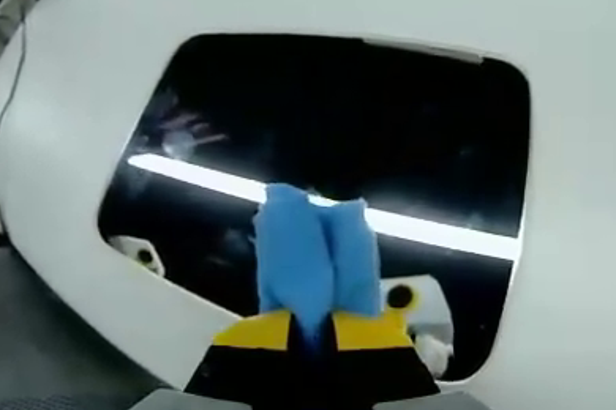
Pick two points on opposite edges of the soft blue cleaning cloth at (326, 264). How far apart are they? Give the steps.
Real span ≈ 4.4 cm
Edges: (257, 267), (380, 263)
Span in the image = √((380 - 257)² + (267 - 263)²) = 123 px
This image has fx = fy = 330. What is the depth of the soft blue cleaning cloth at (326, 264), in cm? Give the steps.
Depth = focal length × real span / span in the image = 330 × 4.4 / 123 = 11.8 cm
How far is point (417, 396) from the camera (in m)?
0.057
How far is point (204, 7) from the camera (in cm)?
24.6
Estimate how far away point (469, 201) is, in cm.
12.7
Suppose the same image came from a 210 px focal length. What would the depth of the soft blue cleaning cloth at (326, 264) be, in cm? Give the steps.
Depth = focal length × real span / span in the image = 210 × 4.4 / 123 = 7.5 cm
